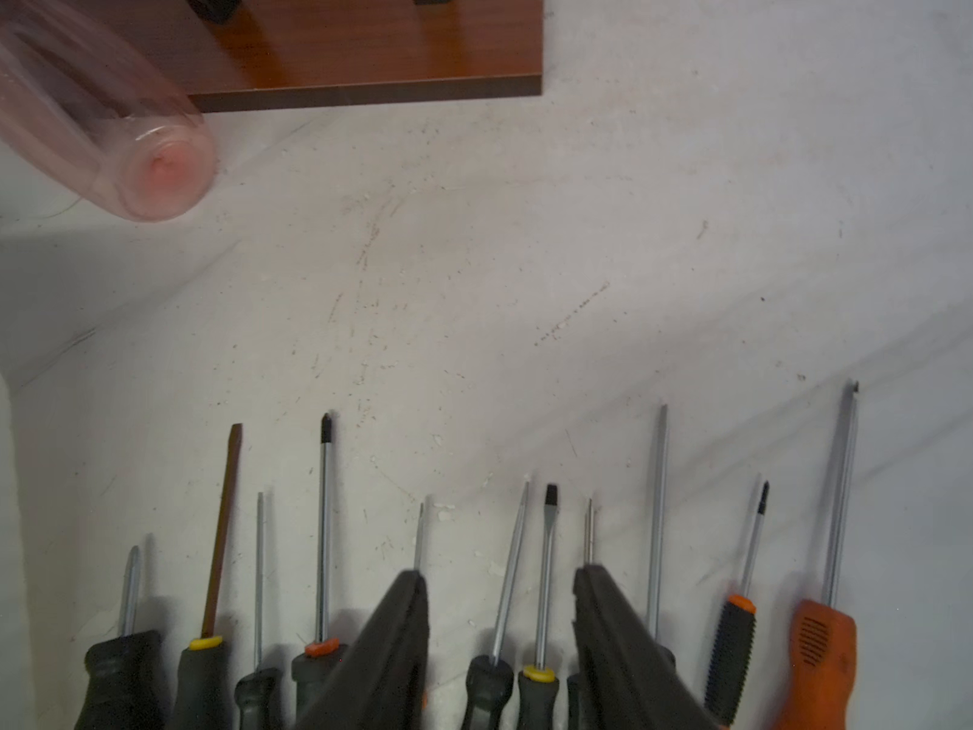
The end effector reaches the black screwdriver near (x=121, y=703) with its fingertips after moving 6.6 inches left, 4.7 inches down and 1.4 inches forward.
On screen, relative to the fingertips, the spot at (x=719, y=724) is lower.
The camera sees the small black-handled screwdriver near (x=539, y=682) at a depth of 6.9 inches.
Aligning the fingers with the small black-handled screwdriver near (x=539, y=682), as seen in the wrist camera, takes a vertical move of 4.2 inches down.
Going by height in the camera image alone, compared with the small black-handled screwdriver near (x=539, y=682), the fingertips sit higher.
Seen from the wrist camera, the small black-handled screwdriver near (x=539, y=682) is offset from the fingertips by 0.6 inches right.
